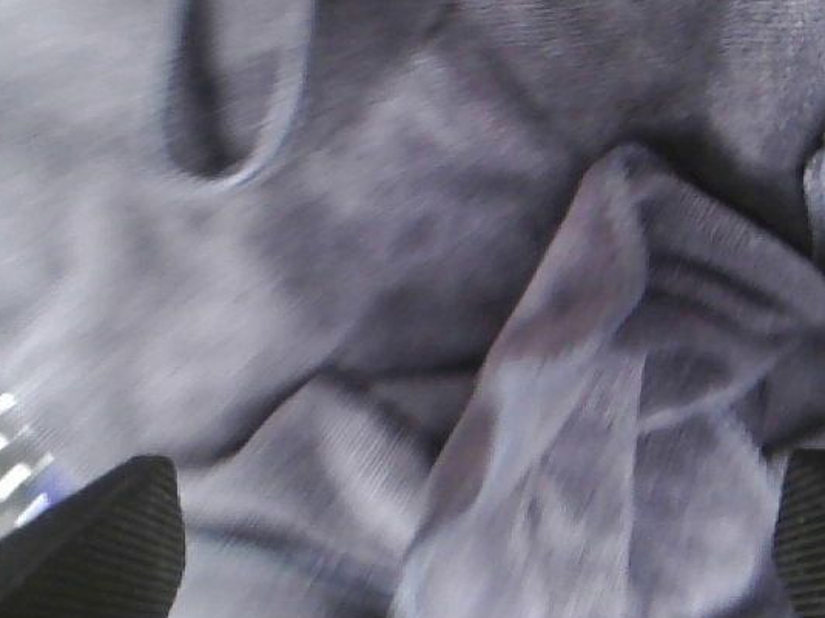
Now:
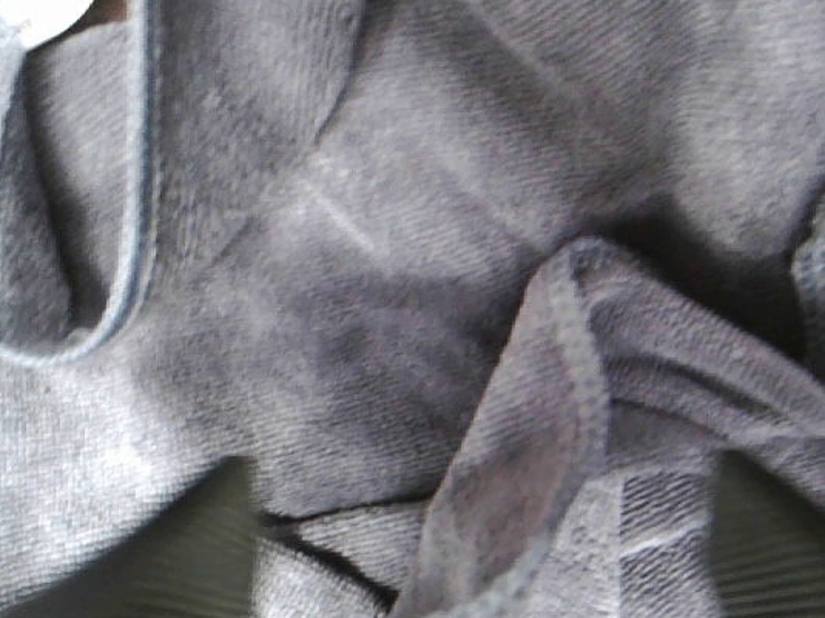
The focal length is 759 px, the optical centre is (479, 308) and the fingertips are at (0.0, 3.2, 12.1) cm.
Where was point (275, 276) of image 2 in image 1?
[367, 162]
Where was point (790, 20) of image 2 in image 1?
out of view
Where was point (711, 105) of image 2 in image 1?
[748, 33]
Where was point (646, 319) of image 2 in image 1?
[677, 220]
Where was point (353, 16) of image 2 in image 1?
out of view
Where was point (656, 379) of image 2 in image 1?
[681, 271]
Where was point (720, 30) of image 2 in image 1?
out of view
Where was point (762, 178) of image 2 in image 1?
[785, 94]
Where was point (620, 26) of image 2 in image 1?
out of view
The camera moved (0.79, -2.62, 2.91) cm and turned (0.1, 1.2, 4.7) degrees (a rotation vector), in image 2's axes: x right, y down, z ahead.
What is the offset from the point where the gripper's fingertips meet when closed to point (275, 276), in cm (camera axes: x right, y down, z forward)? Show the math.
Same point in image 1: (367, 162)
Lens distortion: small
Without the rotation = (367, 162) rotated by (-0.1, -1.2, -4.7) degrees = (339, 173)
Disparity in y = 173 - 276 = -103 px
Pixels from centre = 173 - 308 = -135 px
Depth = (focal length × move down - pixels from centre × move ahead) / disparity = (759 × (-2.62) - (-135) × 2.91) / (-103) = (-1988.58 - (-392.85)) / (-103) = -1595.73 / (-103) = 15.5 cm
Right of the camera = (x - centre x) × depth / focal length = (275 - 479) × 15.5 / 759 = -4.2 cm
Down from the camera = (y - centre y) × depth / focal length = (276 - 308) × 15.5 / 759 = -0.7 cm
From the fingertips = (right, down, depth) - fingertips = (-4.2, -0.7, 15.5) - (0.0, 3.2, 12.1) = (-4.2, -3.9, 3.4) cm
Between the fingers? no
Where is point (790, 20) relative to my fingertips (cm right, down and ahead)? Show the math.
Same point in image 1: out of view, so can't triangulate
Depth by eye ≈ 11.2 cm
Right of the camera = (x - centre x) × depth / focal length = (790 - 479) × 11.2 / 759 = 4.6 cm
Down from the camera = (y - centre y) × depth / focal length = (20 - 308) × 11.2 / 759 = -4.2 cm
From the fingertips = (right, down, depth) - fingertips = (4.6, -4.2, 11.2) - (0.0, 3.2, 12.1) = (4.6, -7.4, -0.9) cm
Between the fingers? no
